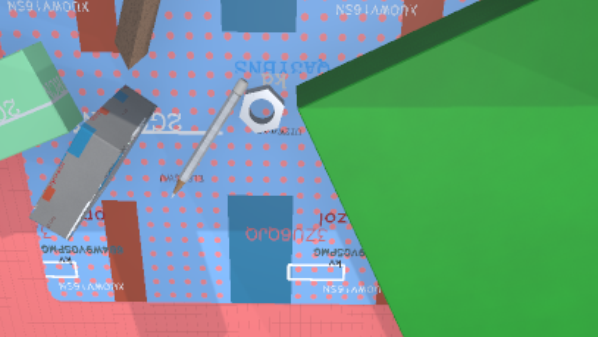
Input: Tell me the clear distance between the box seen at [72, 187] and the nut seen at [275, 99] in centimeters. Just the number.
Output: 5.4
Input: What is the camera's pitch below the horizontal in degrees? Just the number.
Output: 69
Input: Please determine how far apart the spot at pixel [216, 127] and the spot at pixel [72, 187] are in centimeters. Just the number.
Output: 10.9
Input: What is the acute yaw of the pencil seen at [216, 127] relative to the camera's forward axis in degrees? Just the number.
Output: 37
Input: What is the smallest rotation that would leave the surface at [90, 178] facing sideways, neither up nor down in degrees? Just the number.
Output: 90
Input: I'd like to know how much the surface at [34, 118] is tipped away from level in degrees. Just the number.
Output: 0
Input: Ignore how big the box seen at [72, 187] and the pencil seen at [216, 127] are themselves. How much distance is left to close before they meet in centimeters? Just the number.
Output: 3.5
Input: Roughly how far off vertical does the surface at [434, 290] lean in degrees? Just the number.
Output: 90
